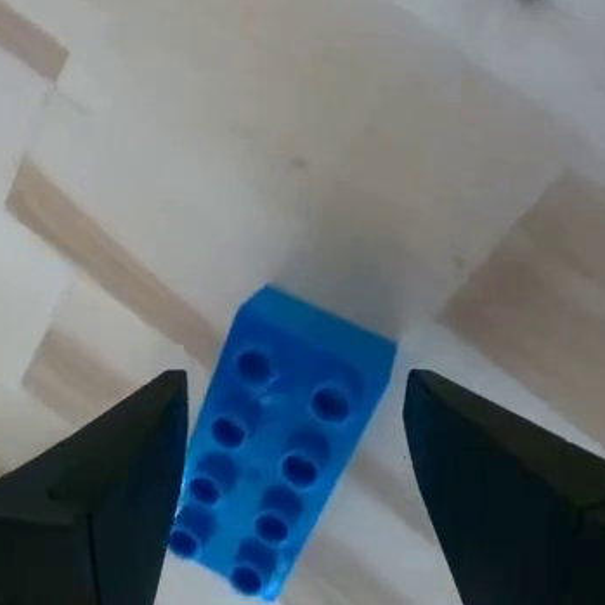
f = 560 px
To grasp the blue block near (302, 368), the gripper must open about 31 millimetres.
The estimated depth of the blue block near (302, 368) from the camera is 110 millimetres.
